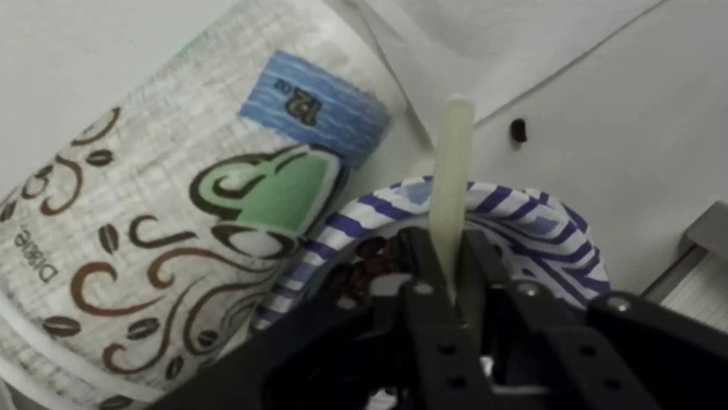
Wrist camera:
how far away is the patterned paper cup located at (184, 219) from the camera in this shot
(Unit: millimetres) 138 mm or so.
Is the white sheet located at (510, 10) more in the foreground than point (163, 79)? No.
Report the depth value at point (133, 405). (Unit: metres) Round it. Point (133, 405) sits about 0.15 m away.
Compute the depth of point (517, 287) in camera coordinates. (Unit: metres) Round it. Somewhere near 0.13 m.
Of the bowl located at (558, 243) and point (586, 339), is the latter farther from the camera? No.
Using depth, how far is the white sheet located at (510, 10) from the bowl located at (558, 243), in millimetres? The distance is about 91 mm.
